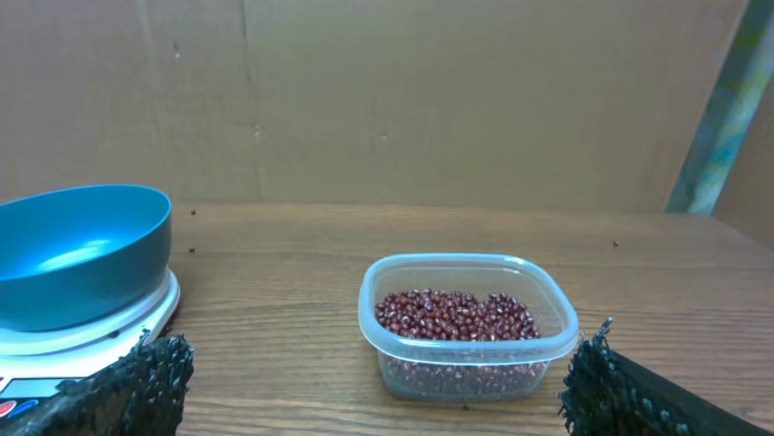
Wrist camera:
Distance between end-effector fingertips and the blue bowl near (85,235)? Approx. 42.8cm.
gripper has to go left to reach the scale near (46,357)? Yes.
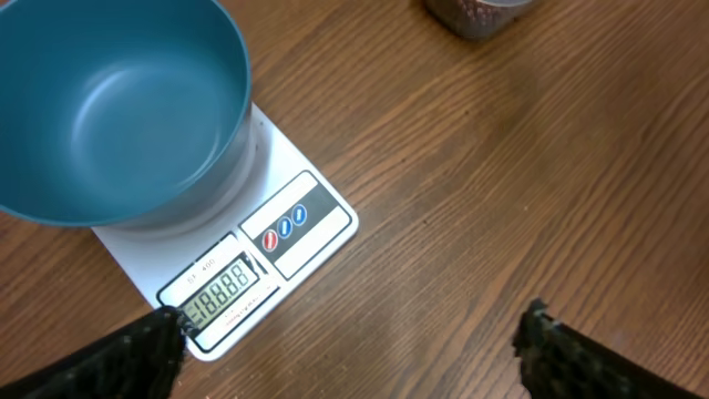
Distance between end-effector fingertips and the white scale near (217,265)? Approx. 19.0cm.
gripper has to go left to reach the blue bowl near (126,72)? Yes.
